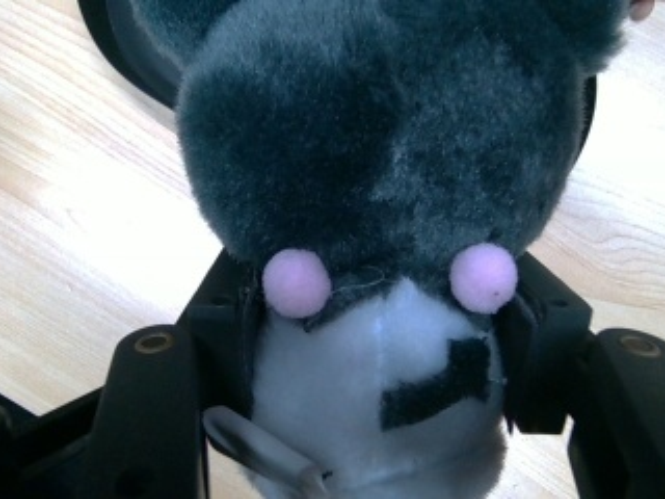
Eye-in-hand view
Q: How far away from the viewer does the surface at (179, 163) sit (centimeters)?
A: Approximately 28.3 centimeters.
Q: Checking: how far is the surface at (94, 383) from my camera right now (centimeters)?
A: Approximately 30.5 centimeters.
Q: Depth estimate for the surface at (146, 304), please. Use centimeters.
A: Approximately 29.5 centimeters.
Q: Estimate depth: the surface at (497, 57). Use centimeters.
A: Approximately 6.4 centimeters.
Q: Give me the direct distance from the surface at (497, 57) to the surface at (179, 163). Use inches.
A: Approximately 9.9 inches.
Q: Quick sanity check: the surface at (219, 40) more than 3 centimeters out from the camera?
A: Yes.
